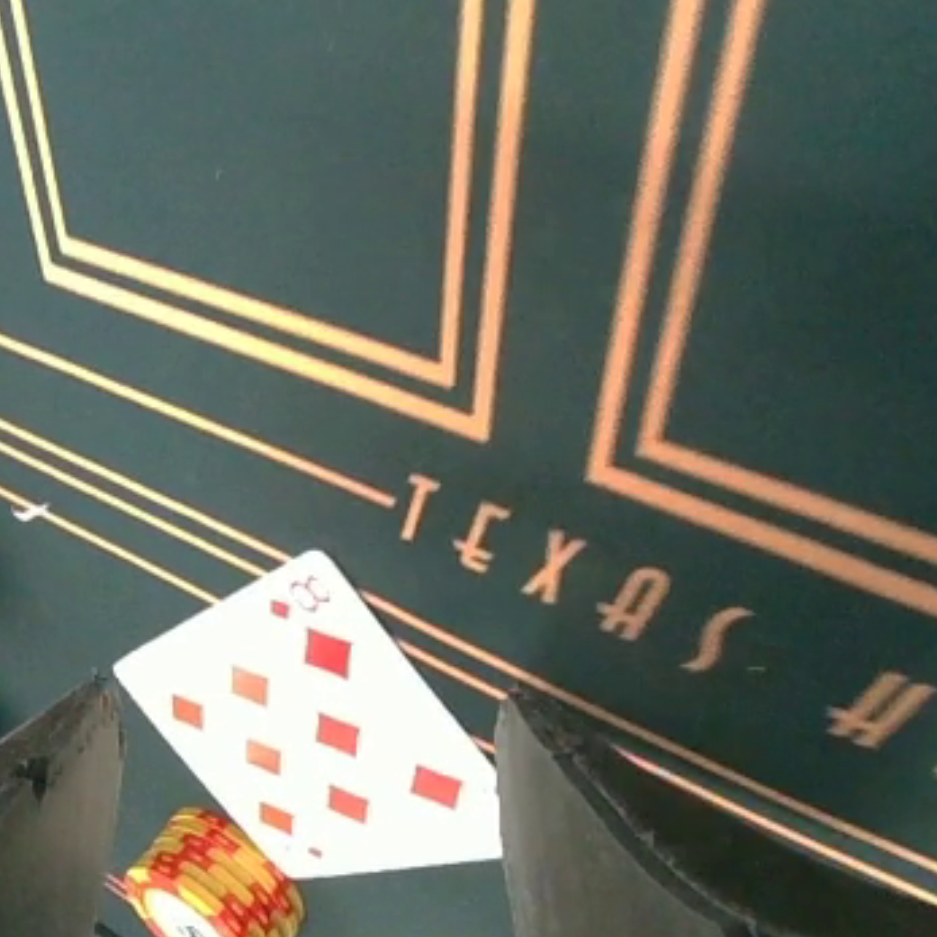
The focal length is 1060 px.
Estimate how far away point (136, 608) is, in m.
0.21
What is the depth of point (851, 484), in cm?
10.6
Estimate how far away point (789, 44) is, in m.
0.09
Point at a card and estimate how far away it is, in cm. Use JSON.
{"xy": [279, 692], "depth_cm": 19.7}
